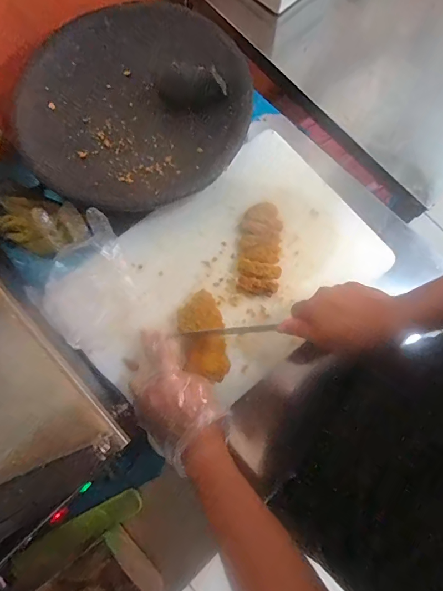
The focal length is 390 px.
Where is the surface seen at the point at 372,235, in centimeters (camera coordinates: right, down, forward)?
(23.3, -9.3, 60.6)

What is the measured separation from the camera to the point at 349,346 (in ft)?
1.482

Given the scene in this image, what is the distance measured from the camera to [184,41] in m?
0.587

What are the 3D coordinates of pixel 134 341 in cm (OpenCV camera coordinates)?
(-12.4, 6.5, 56.1)

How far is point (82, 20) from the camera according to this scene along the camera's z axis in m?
0.620

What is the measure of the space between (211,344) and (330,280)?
205 mm

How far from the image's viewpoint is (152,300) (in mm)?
576

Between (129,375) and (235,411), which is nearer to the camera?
(129,375)

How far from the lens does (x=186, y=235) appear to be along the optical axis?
23.63 inches

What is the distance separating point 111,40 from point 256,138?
274 mm

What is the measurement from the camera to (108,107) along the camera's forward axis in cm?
60.7

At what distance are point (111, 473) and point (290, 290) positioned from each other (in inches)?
13.95

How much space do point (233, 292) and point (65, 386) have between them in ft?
0.860

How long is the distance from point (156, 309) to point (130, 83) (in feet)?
1.178

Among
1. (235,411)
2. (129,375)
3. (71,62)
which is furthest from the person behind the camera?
(235,411)

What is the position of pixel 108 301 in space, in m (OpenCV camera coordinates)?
(-0.160, 0.008, 0.561)

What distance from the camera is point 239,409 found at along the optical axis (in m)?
0.756

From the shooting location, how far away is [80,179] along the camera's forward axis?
562 millimetres

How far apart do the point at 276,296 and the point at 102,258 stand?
0.258 metres

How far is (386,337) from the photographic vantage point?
43.7 cm

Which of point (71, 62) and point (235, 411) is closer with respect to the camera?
point (71, 62)

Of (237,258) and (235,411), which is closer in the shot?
(237,258)

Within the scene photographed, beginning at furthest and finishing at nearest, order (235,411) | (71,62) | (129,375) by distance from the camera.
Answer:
(235,411) → (71,62) → (129,375)
